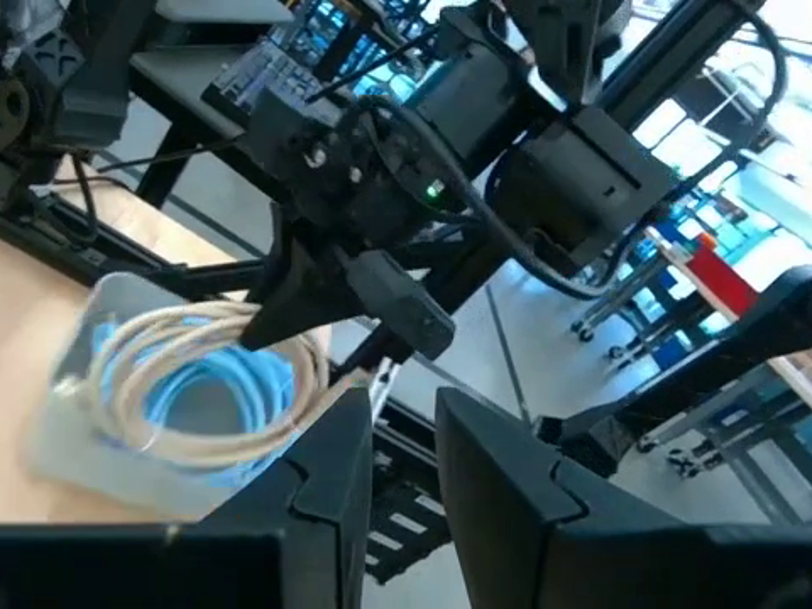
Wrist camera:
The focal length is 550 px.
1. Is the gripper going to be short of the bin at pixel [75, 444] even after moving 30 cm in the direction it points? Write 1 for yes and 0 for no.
0
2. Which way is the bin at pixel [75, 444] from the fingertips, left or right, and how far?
Left: 7.5 in.
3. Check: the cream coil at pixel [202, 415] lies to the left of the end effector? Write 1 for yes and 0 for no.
1
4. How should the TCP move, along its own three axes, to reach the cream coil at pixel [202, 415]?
Left: 4.5 in, then down: 5.8 in, then forward: 9.5 in.
